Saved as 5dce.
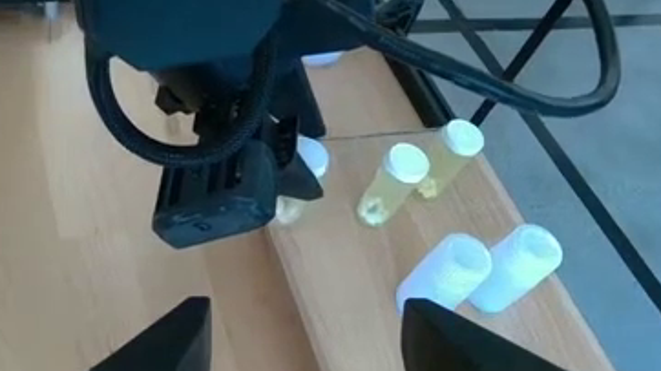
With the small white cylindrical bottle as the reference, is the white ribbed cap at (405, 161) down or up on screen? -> up
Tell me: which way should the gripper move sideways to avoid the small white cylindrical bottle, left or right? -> left
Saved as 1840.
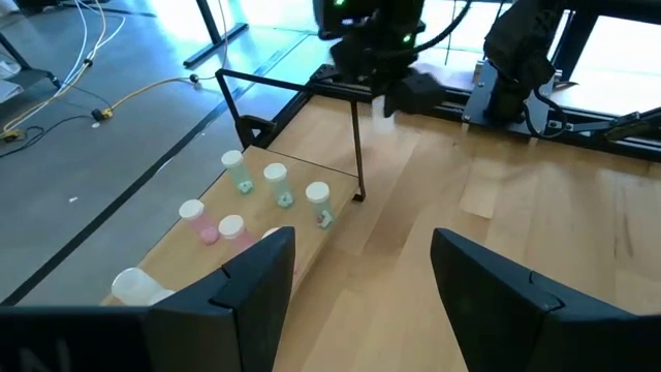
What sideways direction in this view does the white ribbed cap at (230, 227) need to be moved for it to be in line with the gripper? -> right
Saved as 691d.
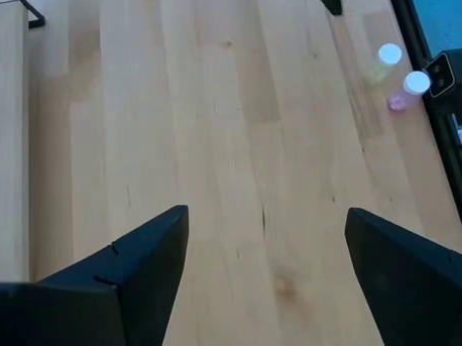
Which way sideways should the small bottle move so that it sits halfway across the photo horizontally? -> left
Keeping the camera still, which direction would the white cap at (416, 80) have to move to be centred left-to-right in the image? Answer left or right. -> left
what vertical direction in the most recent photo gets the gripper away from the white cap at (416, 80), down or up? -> down
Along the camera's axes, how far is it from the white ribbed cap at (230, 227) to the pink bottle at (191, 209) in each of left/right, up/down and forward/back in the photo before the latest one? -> left 5.2 cm; up 1.6 cm; forward 2.2 cm
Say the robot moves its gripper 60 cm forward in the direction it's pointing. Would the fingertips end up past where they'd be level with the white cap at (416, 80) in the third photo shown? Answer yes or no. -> yes
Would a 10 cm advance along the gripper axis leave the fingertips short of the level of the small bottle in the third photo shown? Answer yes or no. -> yes
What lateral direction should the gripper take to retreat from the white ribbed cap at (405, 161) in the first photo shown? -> left
